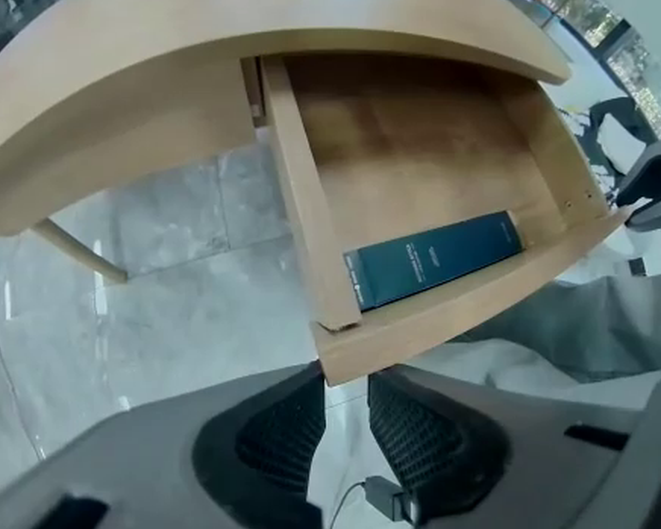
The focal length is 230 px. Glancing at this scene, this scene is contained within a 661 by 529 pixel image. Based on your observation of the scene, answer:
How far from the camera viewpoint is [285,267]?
51.1cm

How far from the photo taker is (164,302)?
1.513 feet

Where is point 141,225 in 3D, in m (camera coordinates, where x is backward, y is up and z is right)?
(-0.474, 0.090, -0.464)

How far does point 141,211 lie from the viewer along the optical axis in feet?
1.57

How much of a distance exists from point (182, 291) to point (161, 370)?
0.19 m

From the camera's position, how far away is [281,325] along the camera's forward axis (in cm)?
49.1

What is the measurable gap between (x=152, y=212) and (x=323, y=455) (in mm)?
701

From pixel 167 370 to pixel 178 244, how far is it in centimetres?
28.7

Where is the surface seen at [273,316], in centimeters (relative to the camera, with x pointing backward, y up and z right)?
(-49.2, -11.3, -12.4)

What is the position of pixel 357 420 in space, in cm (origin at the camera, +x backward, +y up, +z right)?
(-46.1, -35.0, 5.6)

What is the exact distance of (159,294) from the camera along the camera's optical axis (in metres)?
0.46

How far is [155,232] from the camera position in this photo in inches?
18.79

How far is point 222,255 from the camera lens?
49.4 centimetres

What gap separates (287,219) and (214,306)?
0.26m

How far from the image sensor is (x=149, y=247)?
1.543 ft

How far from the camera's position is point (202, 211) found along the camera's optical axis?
50.0cm

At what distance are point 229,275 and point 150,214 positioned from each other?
10.29 inches

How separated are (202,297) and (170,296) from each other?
0.257 feet
